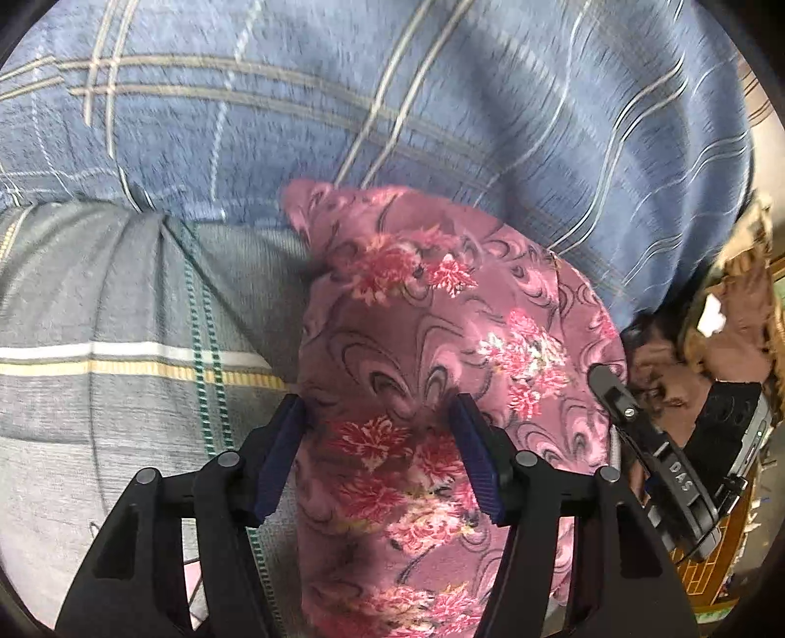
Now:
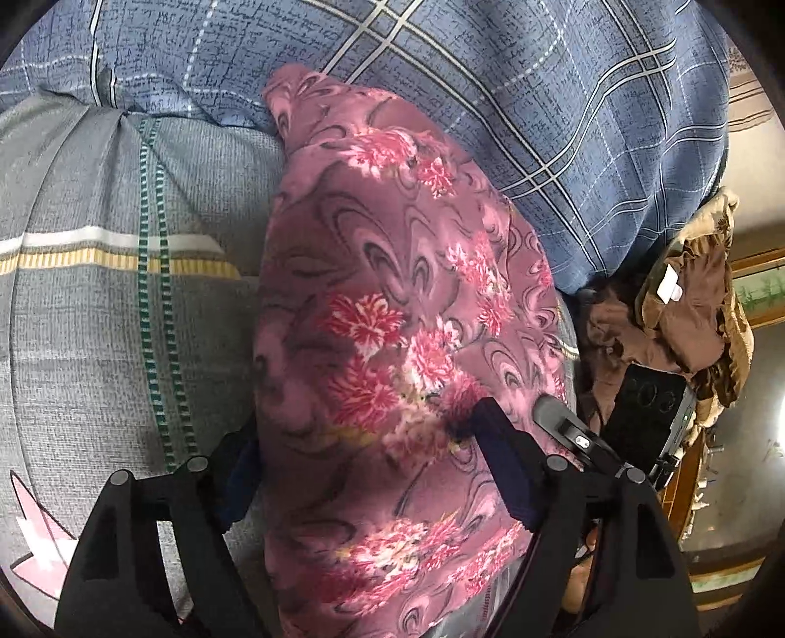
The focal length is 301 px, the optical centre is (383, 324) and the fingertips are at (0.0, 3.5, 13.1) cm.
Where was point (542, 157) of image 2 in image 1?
[564, 225]
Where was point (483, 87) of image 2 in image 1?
[492, 169]
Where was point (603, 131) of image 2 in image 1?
[626, 179]
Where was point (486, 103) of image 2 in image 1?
[499, 184]
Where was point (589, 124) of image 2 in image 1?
[610, 177]
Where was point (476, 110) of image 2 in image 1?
[491, 191]
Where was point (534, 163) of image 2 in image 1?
[555, 233]
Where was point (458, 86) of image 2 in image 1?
[469, 173]
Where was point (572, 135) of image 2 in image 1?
[593, 196]
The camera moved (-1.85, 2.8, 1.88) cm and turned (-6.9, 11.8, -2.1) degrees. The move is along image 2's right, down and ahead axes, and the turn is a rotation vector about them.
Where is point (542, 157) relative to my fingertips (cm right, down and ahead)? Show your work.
In image 1: (564, 225)
Lens distortion: too large to triangulate
Estimated depth ≈ 14.9 cm
Right of the camera ≈ 10.0 cm
Down from the camera ≈ -10.6 cm
Offset = (right, down, depth) − fingertips = (10.0, -10.6, 14.9) − (0.0, 3.5, 13.1) = (10.0, -14.1, 1.8) cm
Between the fingers? no
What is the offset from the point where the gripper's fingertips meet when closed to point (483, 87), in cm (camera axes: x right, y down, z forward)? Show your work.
In image 1: (492, 169)
Lens distortion: too large to triangulate
Estimated depth ≈ 11.1 cm
Right of the camera ≈ 5.0 cm
Down from the camera ≈ -12.1 cm
Offset = (right, down, depth) − fingertips = (5.0, -12.1, 11.1) − (0.0, 3.5, 13.1) = (5.0, -15.6, -2.0) cm
Between the fingers? no
